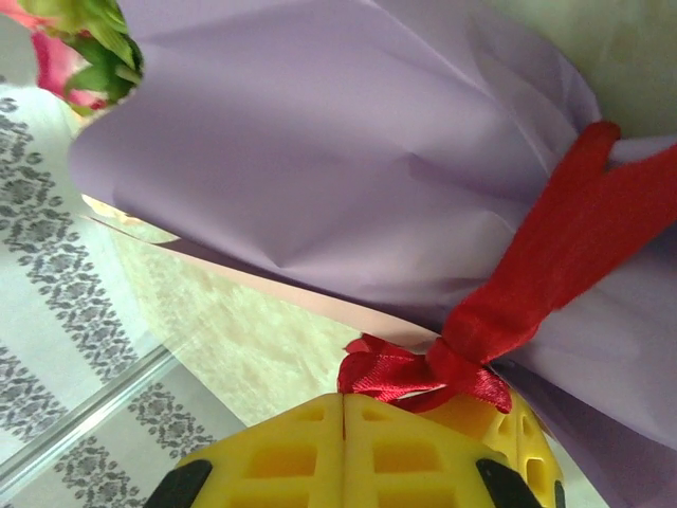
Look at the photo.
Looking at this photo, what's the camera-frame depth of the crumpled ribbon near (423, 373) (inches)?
4.8 in

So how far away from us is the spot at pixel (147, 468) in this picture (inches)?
27.6 in

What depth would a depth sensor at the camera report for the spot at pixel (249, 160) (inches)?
6.4 in

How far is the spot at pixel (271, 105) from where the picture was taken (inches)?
6.6 in

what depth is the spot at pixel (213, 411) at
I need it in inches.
30.6 in

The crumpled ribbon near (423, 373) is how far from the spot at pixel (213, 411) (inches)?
29.5 in

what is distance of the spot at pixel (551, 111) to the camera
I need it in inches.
4.3 in

